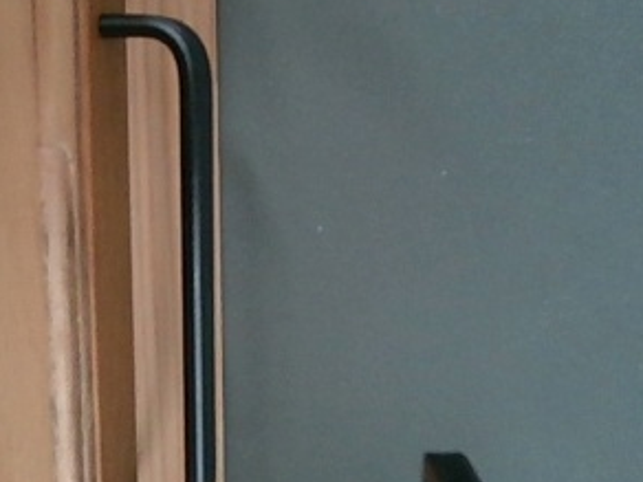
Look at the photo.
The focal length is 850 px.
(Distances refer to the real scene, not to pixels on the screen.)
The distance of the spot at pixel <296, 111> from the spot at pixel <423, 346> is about 4.8 inches.
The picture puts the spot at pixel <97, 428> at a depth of 10.5 inches.
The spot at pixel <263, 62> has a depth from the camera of 15.0 inches.
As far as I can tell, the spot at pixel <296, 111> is 15.1 inches from the camera.
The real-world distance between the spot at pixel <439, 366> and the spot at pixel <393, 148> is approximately 4.0 inches.
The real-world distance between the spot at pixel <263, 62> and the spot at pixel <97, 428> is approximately 7.3 inches.
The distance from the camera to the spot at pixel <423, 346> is 15.6 inches.
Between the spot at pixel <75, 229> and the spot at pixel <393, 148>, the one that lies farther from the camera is the spot at pixel <393, 148>.
